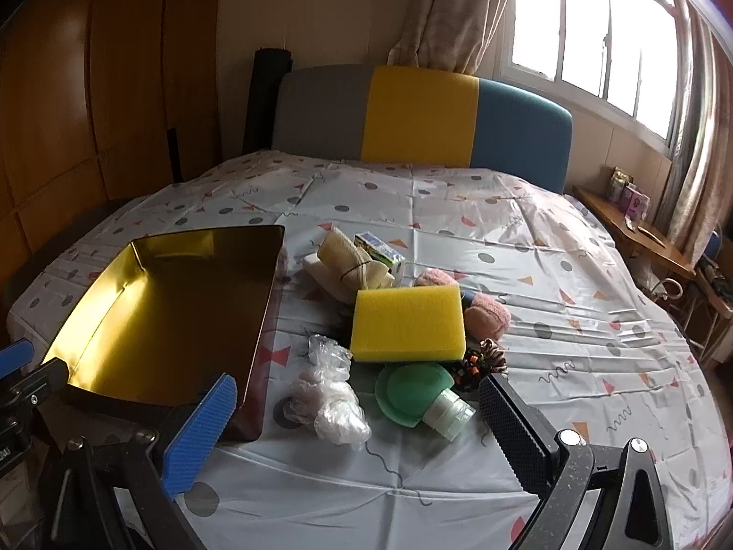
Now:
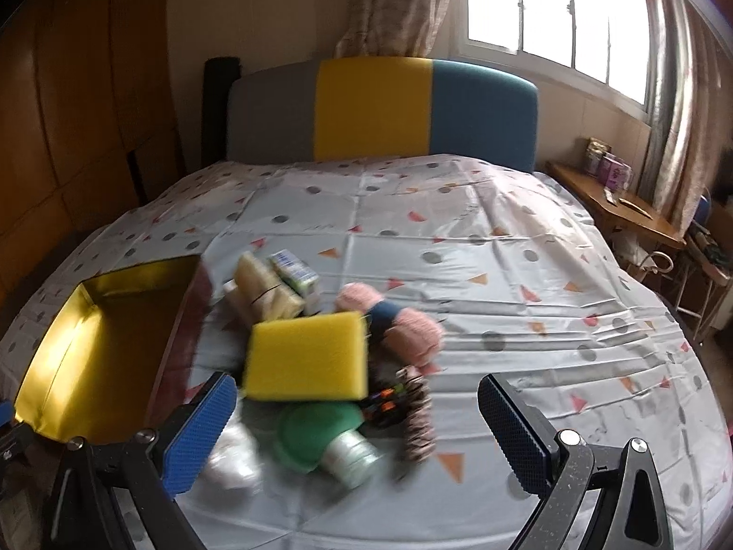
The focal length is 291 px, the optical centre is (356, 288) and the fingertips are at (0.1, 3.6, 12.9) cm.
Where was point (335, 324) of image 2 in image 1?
[437, 294]
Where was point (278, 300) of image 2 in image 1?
[376, 272]
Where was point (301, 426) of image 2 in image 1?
[403, 384]
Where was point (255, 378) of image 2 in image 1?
[360, 338]
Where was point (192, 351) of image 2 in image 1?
[276, 315]
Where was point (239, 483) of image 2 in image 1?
[354, 437]
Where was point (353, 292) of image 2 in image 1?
[435, 275]
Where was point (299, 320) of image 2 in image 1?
[402, 289]
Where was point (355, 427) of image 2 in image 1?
[449, 387]
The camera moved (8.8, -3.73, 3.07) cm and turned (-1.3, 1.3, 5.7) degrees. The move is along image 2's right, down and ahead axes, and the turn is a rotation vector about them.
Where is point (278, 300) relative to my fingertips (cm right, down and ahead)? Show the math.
Same point in image 1: (376, 272)
Lens distortion: small
With the camera's turn undone = (376, 272) rotated by (1.3, -1.3, -5.7) degrees = (367, 264)
Parallax in x = 367 - 278 = 89 px
Pixels from centre = 367 - 356 = 11 px
Depth = (focal length × move right - pixels from centre × move ahead) / parallax = (291 × 8.8 - 11 × 3.07) / 89 = (2560.8 - 33.77) / 89 = 2527.03 / 89 = 28.4 cm
Right of the camera ≈ -7.8 cm
Down from the camera ≈ 1.1 cm
Offset = (right, down, depth) - fingertips = (-7.8, 1.1, 28.4) - (0.1, 3.6, 12.9) = (-7.9, -2.5, 15.5) cm
Is that point where the fingertips would close? no
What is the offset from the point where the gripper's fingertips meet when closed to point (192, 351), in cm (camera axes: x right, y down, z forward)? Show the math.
Same point in image 1: (276, 315)
Lens distortion: too large to triangulate
Estimated depth ≈ 27.7 cm
Right of the camera ≈ -18.0 cm
Down from the camera ≈ 6.8 cm
Offset = (right, down, depth) - fingertips = (-18.0, 6.8, 27.7) - (0.1, 3.6, 12.9) = (-18.1, 3.2, 14.8) cm
Is that point where the fingertips would close? no
